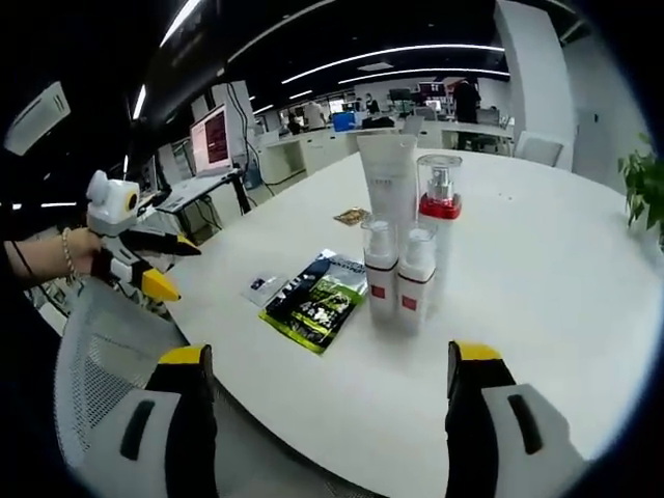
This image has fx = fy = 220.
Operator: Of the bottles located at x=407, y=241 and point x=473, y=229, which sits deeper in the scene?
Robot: Point x=473, y=229.
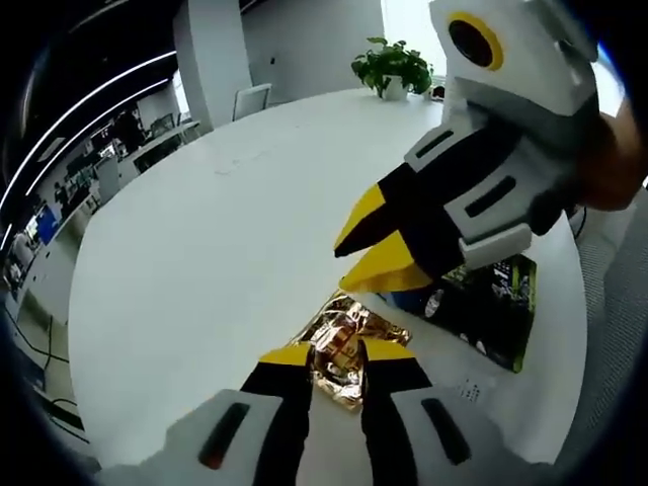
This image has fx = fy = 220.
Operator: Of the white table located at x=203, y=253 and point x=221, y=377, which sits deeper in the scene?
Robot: The white table located at x=203, y=253.
